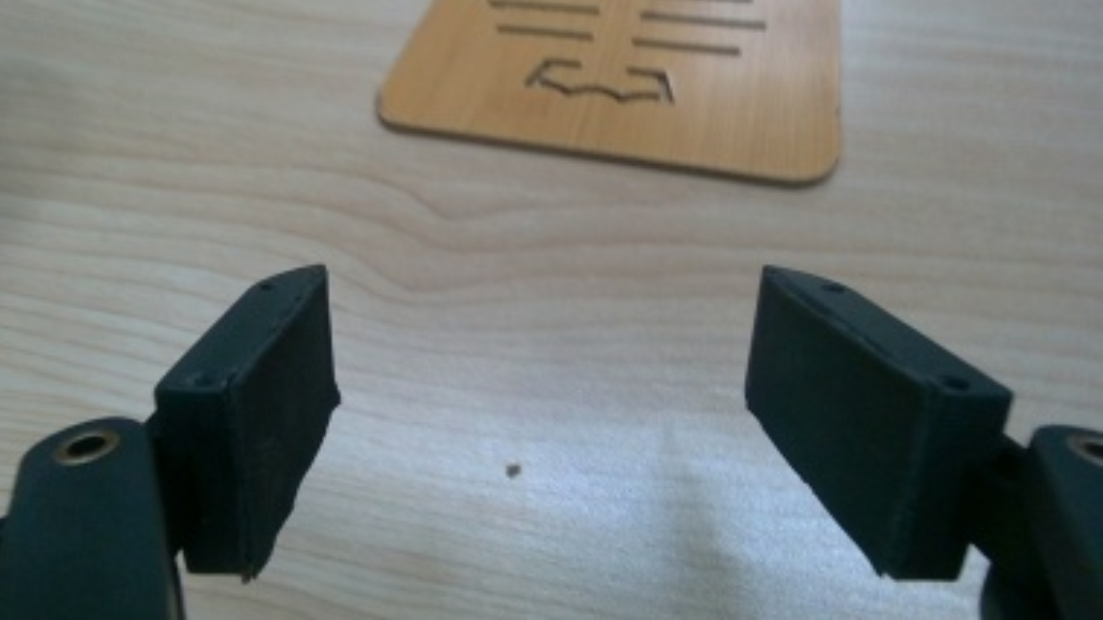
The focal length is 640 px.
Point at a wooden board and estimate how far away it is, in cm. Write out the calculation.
Pixel: (615, 42)
Endpoints: (405, 52), (836, 52)
Span in pixels = 836 - 405 = 431 px
True span ~ 14.1 cm
Depth = focal length * true span / span in pixels = 640 * 14.1 / 431 = 20.9 cm
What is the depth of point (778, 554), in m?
0.121
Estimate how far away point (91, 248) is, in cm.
18.8
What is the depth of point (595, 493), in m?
0.131
